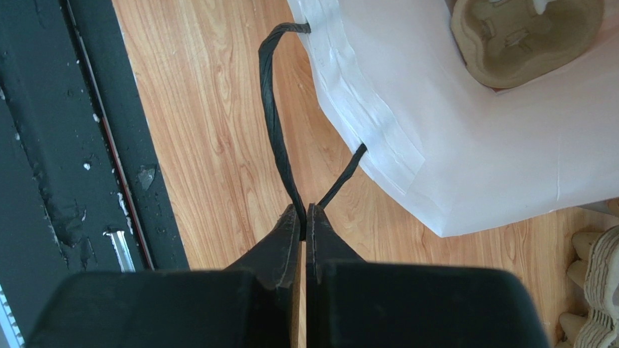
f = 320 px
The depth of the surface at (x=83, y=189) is 283 mm.
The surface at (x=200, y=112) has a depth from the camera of 298 mm.
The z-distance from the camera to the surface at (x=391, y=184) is 199 mm.
